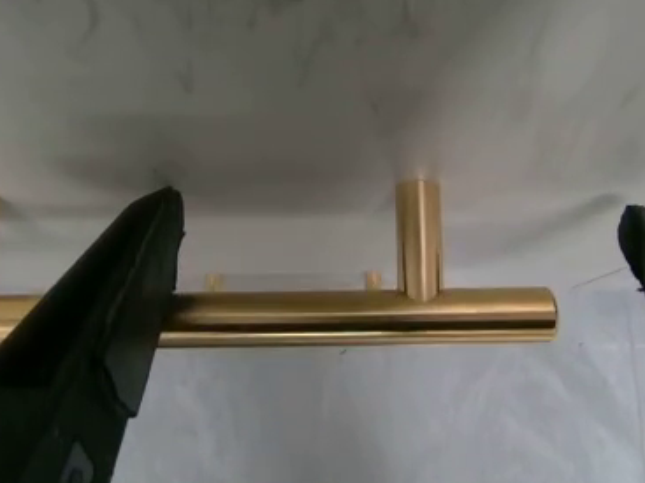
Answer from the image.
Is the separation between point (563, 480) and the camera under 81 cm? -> yes
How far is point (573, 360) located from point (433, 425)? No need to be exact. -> 15 cm
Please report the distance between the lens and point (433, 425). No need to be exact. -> 52 cm
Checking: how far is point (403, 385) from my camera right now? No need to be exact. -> 53 cm
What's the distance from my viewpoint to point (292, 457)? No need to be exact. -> 52 cm
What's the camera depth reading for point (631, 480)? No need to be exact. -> 50 cm
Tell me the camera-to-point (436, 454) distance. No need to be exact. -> 51 cm
